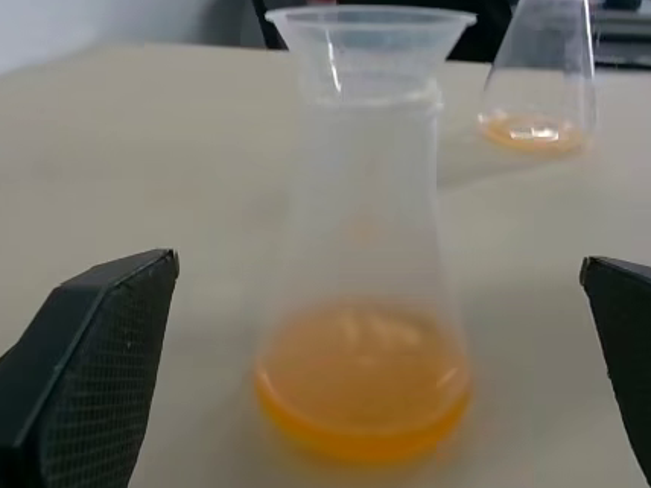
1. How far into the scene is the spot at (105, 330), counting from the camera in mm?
72
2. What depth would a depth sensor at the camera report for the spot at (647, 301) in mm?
82
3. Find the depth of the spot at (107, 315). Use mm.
73
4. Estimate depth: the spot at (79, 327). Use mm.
68
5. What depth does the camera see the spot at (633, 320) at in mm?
85
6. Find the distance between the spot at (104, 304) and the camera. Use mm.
73
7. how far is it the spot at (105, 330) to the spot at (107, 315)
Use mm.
2
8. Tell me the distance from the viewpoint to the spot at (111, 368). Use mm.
73
